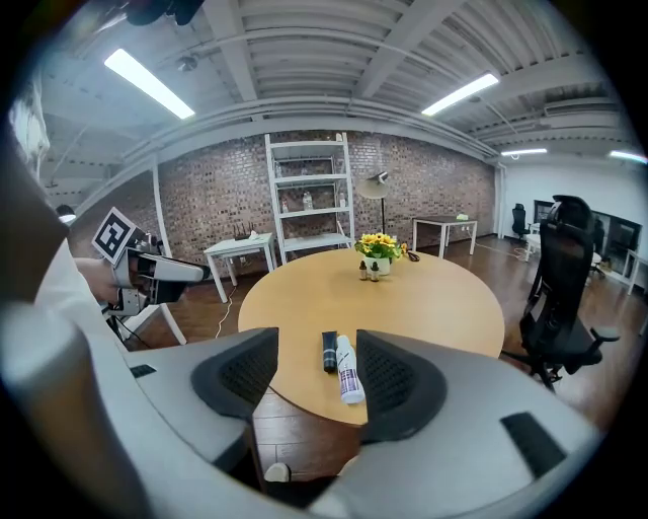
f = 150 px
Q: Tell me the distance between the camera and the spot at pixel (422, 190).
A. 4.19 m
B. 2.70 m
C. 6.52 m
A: B
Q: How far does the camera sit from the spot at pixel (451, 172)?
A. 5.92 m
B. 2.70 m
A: B
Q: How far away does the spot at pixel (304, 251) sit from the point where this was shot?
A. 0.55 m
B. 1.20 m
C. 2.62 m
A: C
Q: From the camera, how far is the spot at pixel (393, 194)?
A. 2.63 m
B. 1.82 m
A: A
